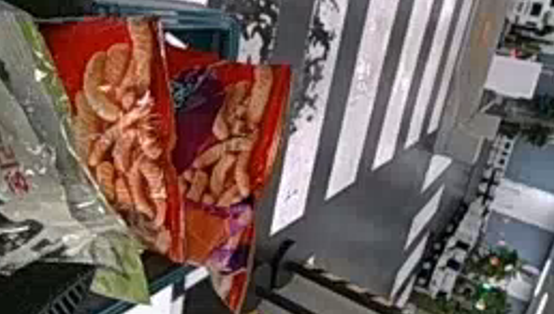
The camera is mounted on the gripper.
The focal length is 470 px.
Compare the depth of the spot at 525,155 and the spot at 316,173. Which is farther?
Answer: the spot at 525,155
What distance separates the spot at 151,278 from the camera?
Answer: 0.334m
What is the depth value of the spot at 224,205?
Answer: 0.296m
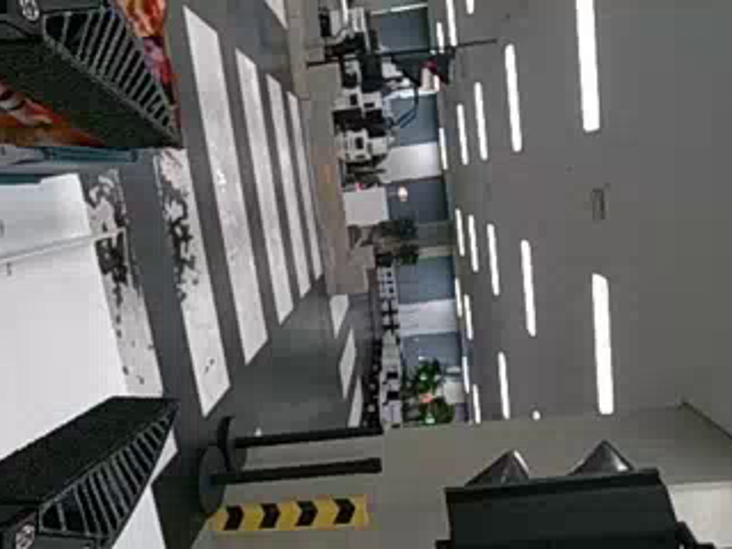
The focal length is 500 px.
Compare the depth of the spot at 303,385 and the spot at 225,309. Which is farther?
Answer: the spot at 303,385
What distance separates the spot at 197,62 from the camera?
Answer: 2.990m
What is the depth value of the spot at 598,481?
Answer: 1.658m
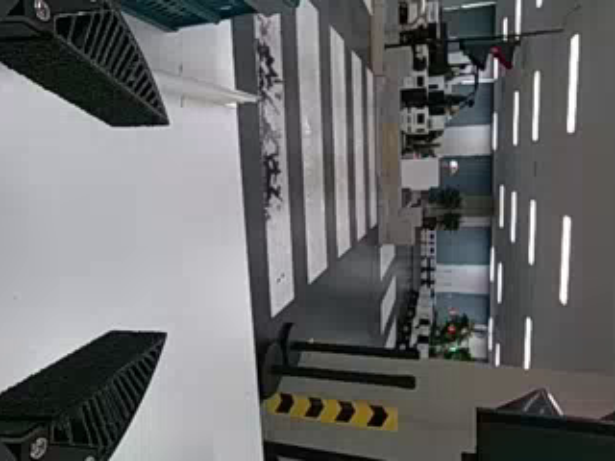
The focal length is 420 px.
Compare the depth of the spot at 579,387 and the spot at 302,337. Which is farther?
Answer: the spot at 302,337
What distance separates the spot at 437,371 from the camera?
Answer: 2.870m
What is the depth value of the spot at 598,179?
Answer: 4.573m
